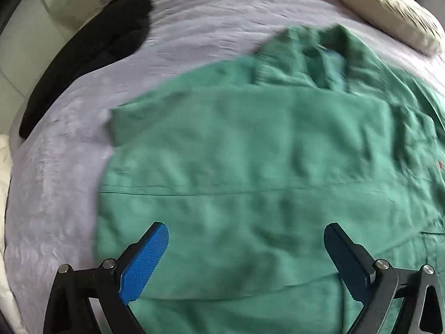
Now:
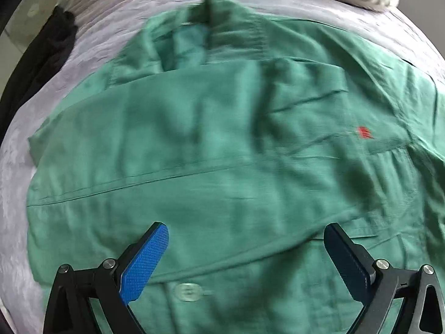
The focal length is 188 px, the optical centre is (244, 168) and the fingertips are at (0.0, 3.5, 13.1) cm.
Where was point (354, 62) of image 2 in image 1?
[433, 112]
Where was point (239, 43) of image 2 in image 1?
[370, 82]
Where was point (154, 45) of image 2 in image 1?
[304, 59]
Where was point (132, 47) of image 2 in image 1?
[284, 52]
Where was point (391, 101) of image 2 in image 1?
out of view
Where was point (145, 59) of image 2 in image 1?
[296, 69]
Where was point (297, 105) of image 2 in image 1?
[416, 143]
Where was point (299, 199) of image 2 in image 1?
[417, 204]
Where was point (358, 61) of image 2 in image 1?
[435, 112]
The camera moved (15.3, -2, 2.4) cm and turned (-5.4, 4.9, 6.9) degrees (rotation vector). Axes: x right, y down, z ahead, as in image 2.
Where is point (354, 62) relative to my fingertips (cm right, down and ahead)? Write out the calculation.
Same point in image 1: (433, 112)
Lens distortion: too large to triangulate
Estimated depth ~ 16.6 cm
Right of the camera ~ 12.8 cm
Down from the camera ~ -12.4 cm
From the fingertips = (right, down, depth) - fingertips = (12.8, -12.4, 16.6) - (0.0, 3.5, 13.1) = (12.8, -15.9, 3.5) cm
Between the fingers? no
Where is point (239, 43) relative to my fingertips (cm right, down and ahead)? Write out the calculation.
Same point in image 1: (370, 82)
Lens distortion: too large to triangulate
Estimated depth ~ 17.7 cm
Right of the camera ~ -0.6 cm
Down from the camera ~ -14.0 cm
From the fingertips = (right, down, depth) - fingertips = (-0.6, -14.0, 17.7) - (0.0, 3.5, 13.1) = (-0.6, -17.5, 4.6) cm
Between the fingers? no
